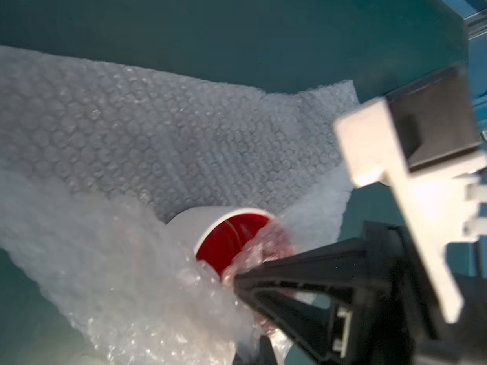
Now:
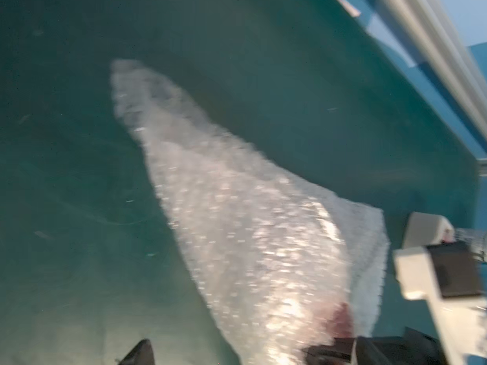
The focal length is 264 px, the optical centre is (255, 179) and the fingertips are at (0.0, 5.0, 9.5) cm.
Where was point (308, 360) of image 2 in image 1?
[242, 297]
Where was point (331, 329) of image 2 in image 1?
[270, 249]
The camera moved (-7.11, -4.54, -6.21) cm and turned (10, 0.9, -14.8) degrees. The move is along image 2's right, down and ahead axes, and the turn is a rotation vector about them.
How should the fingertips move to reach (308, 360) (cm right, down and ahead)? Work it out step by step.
Match in image 1: (242, 297)
Lens distortion: small
Corrected for the turn = (242, 297) rotated by (-10, -0.9, 14.8) degrees = (197, 348)
Parallax in x = 197 - 308 = -111 px
Pixels from centre = 197 - 255 = -58 px
Depth = (focal length × move right - pixels from centre × move ahead) / parallax = (264 × (-7.11) - (-58) × (-6.21)) / (-111) = (-1877.04 - 360.18) / (-111) = -2237.22 / (-111) = 20.2 cm
Right of the camera ≈ 4.1 cm
Down from the camera ≈ 13.0 cm
Offset = (right, down, depth) - fingertips = (4.1, 13.0, 20.2) - (0.0, 5.0, 9.5) = (4.1, 8.0, 10.7) cm
Between the fingers? no
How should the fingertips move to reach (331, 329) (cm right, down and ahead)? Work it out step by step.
Match in image 1: (270, 249)
Lens distortion: small
Corrected for the turn = (270, 249) rotated by (-10, -0.9, 14.8) degrees = (241, 302)
Parallax in x = 241 - 331 = -90 px
Pixels from centre = 241 - 255 = -14 px
Depth = (focal length × move right - pixels from centre × move ahead) / parallax = (264 × (-7.11) - (-14) × (-6.21)) / (-90) = (-1877.04 - 86.94) / (-90) = -1963.98 / (-90) = 21.8 cm
Right of the camera ≈ 6.4 cm
Down from the camera ≈ 11.5 cm
Offset = (right, down, depth) - fingertips = (6.4, 11.5, 21.8) - (0.0, 5.0, 9.5) = (6.4, 6.5, 12.3) cm
Between the fingers? no
